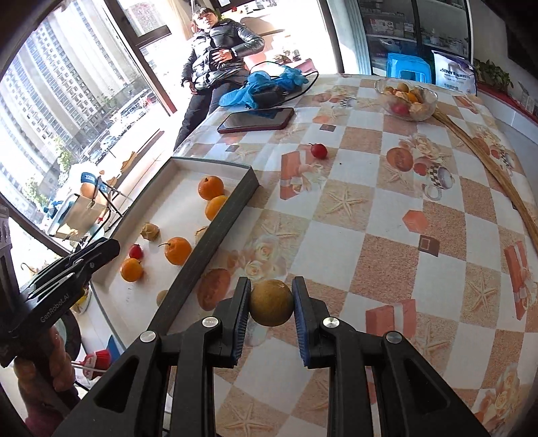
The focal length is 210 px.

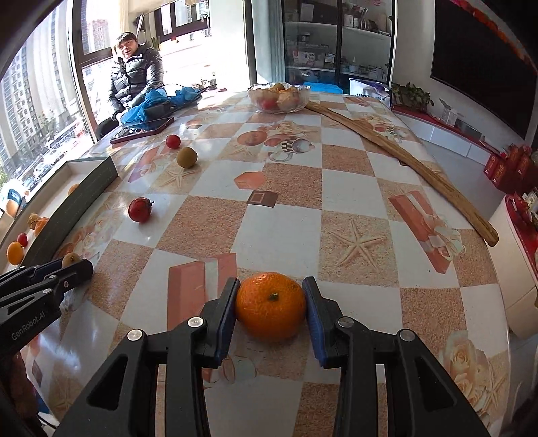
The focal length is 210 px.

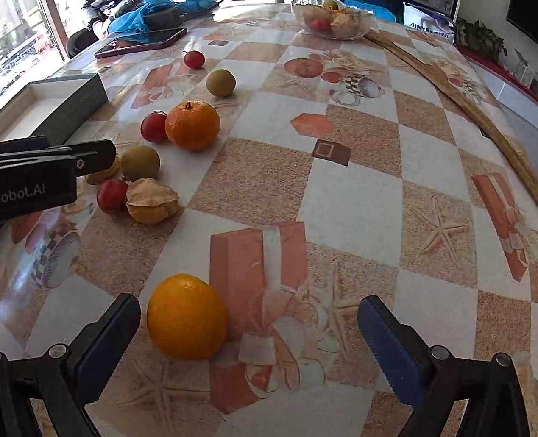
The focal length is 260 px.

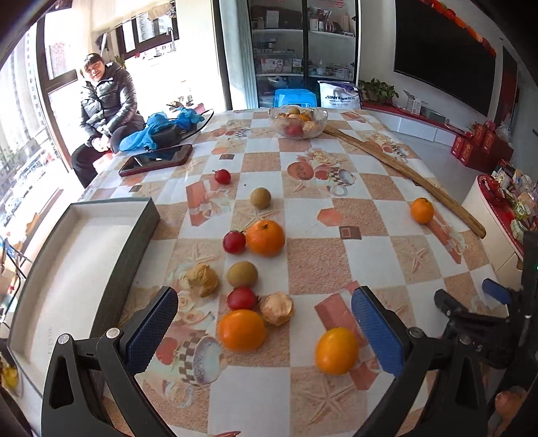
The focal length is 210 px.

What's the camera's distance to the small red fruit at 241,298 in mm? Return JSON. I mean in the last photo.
{"result_mm": 157}
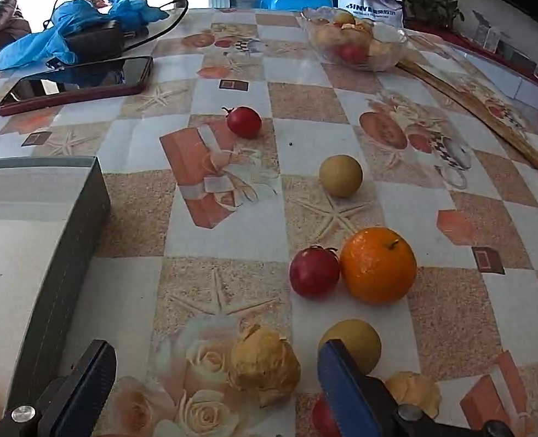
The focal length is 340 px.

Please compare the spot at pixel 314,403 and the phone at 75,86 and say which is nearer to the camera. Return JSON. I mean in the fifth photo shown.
{"result": "spot at pixel 314,403"}
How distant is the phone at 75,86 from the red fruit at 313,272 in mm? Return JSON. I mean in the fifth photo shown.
{"result_mm": 283}
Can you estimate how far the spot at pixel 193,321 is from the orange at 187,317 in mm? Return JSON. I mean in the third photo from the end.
{"result_mm": 3}
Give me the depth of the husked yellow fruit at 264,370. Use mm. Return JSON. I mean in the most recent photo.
{"result_mm": 110}
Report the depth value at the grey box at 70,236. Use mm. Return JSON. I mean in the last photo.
{"result_mm": 130}
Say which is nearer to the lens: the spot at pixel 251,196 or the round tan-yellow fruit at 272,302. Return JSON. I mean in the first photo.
{"result": "round tan-yellow fruit at 272,302"}
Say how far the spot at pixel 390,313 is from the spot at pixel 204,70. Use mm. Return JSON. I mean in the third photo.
{"result_mm": 275}
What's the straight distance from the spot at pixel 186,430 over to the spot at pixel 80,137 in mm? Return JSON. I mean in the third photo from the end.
{"result_mm": 252}
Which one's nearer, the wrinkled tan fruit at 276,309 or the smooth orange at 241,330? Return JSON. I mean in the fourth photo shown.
{"result": "smooth orange"}
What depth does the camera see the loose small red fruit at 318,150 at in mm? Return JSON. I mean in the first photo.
{"result_mm": 267}
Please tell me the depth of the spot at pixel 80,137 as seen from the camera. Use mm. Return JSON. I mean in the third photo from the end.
{"result_mm": 194}
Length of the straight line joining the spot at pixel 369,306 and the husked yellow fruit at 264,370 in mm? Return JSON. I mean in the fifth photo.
{"result_mm": 71}
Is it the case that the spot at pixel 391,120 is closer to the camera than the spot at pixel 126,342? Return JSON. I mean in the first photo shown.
{"result": false}
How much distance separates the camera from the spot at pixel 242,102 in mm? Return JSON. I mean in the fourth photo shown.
{"result_mm": 1353}
